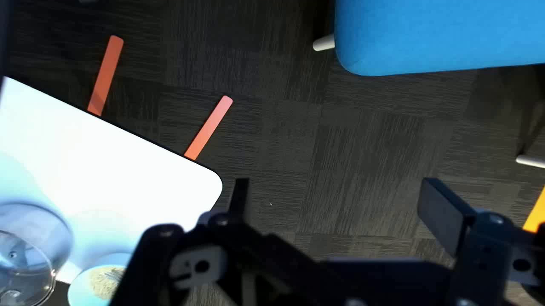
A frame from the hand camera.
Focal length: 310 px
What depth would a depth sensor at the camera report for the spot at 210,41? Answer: 1.13 meters from the camera.
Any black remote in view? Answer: No.
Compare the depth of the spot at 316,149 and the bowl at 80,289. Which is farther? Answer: The spot at 316,149, I'd say.
